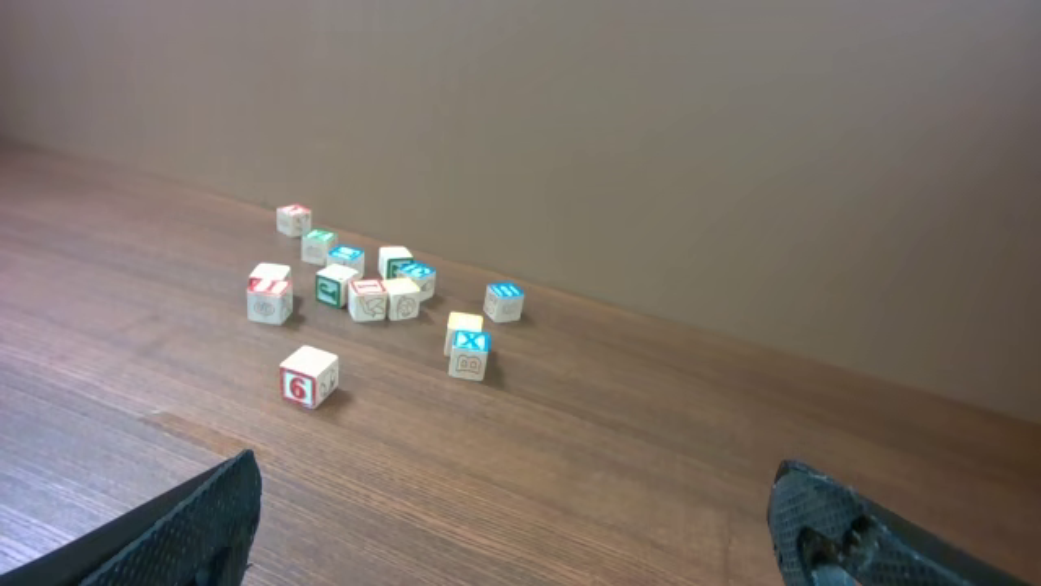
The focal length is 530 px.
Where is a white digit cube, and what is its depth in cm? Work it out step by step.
Pixel: (472, 342)
Edge pixels: (466, 377), (472, 332)
Span in the image = sqrt((472 - 466)**2 + (377 - 332)**2) = 45 px
Actual span ~ 3.8 cm
Distance = focal length * actual span / span in the image = 530 * 3.8 / 45 = 44.8 cm
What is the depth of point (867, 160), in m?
0.52
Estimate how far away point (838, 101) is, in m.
0.51
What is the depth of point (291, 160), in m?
0.69
